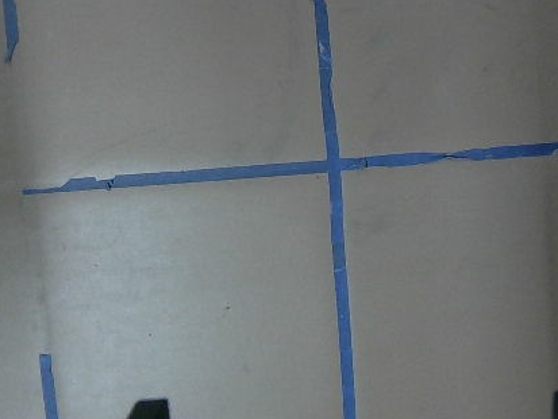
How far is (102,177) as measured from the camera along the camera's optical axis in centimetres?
50.9

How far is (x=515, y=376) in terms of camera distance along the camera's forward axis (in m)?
0.510

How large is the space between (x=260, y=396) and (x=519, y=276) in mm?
232

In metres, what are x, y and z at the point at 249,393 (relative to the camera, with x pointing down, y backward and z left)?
(0.151, -0.525, 0.024)

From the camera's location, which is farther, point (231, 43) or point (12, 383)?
point (12, 383)

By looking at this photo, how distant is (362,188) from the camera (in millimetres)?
498

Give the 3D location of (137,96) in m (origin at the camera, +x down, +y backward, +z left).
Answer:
(-0.089, -0.499, 0.112)

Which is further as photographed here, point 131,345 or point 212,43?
point 131,345

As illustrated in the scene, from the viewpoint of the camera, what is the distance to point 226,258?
0.511 metres

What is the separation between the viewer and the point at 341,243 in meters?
0.504

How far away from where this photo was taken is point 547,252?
495 mm

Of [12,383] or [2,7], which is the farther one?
[12,383]

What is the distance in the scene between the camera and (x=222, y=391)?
526 millimetres

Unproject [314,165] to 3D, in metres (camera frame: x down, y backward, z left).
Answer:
(-0.035, -0.498, -0.028)

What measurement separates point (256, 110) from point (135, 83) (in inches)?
3.81

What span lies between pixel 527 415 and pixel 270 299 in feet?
0.759

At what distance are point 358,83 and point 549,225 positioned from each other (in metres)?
0.190

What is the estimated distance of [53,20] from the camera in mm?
495

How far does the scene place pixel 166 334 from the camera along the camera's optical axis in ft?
1.714

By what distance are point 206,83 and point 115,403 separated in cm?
27.3

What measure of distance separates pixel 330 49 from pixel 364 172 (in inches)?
3.94
